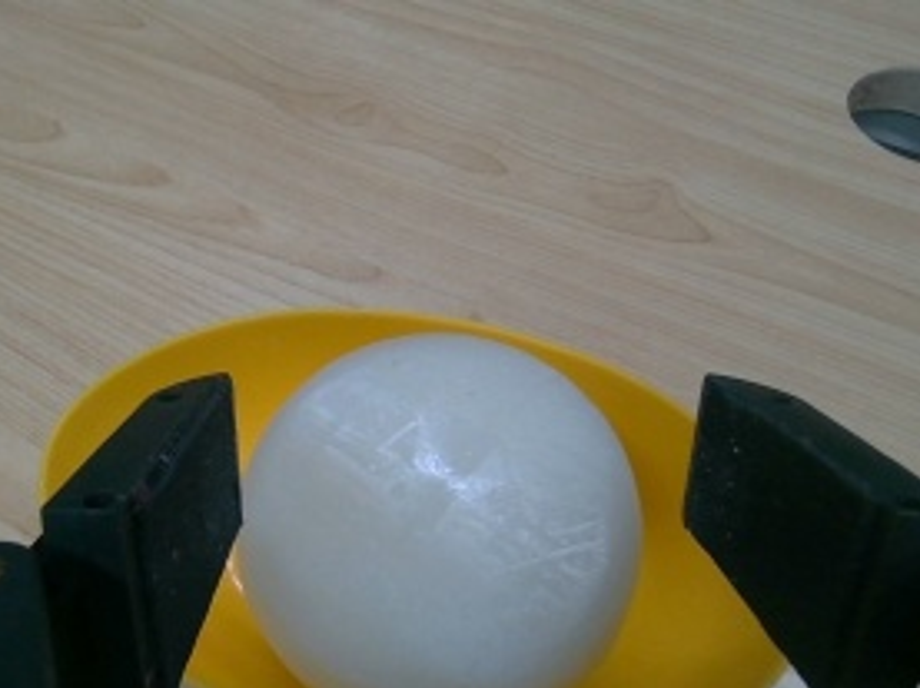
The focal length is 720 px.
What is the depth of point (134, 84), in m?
0.267
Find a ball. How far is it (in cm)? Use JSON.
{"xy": [436, 556], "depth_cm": 10.5}
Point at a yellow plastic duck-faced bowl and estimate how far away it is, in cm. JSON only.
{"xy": [692, 666], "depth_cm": 11.1}
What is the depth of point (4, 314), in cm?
21.4
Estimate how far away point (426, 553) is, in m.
0.106
